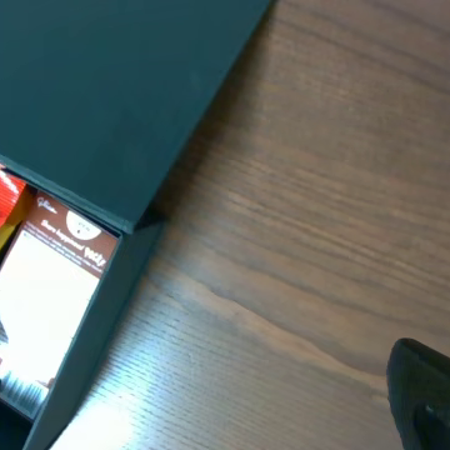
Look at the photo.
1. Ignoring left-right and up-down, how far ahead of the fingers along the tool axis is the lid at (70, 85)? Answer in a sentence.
Only counting the approach direction, the lid at (70, 85) is forward of the fingertip plane by 160 mm.
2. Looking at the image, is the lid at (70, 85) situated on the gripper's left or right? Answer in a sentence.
To grasp the lid at (70, 85), the jaws have to slide left.
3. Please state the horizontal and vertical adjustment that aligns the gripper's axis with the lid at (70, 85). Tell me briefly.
The gripper should go 63 mm left and 47 mm up.
